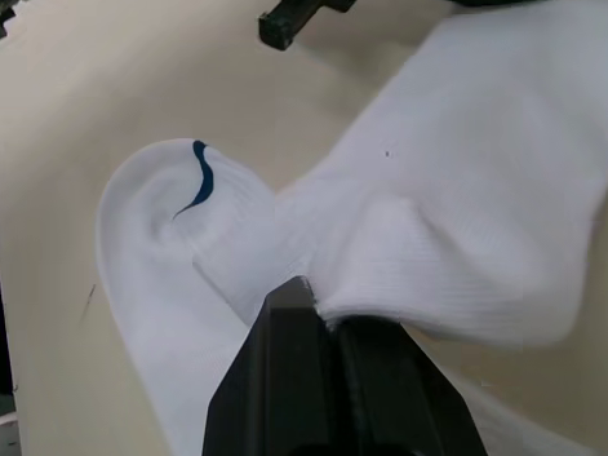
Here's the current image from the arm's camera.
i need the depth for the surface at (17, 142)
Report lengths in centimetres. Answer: 31.0
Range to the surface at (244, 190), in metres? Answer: 0.200
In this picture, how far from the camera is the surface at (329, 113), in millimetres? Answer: 214
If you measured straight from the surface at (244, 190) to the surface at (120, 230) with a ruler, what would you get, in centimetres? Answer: 6.0
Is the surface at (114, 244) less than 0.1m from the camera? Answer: no
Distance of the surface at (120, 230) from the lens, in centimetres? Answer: 21.4
